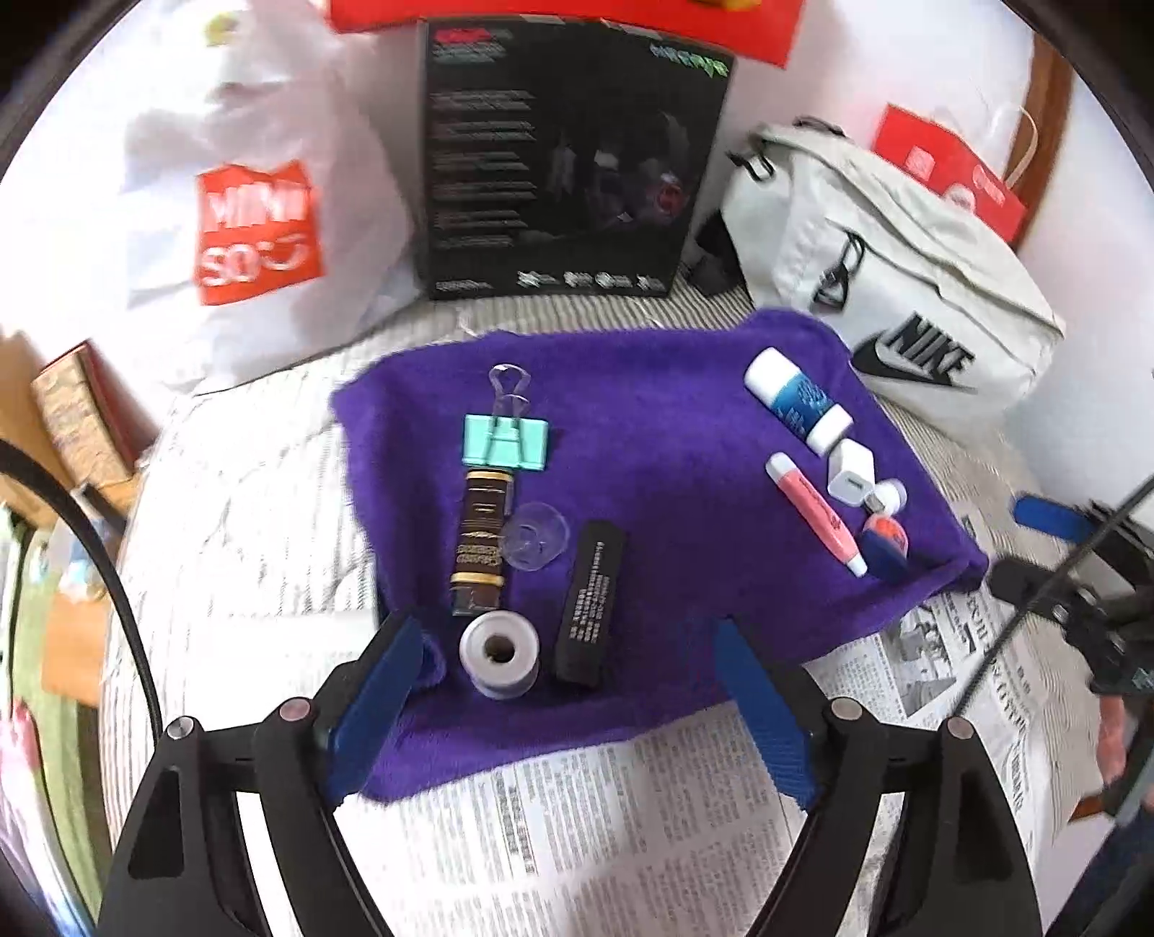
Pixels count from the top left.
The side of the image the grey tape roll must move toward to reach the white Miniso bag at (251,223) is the left.
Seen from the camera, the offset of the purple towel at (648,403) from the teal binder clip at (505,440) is 8.3 centimetres to the right, 3.1 centimetres up and 4.6 centimetres forward.
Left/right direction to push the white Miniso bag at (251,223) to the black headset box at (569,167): right.
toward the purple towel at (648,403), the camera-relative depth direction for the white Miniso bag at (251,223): farther
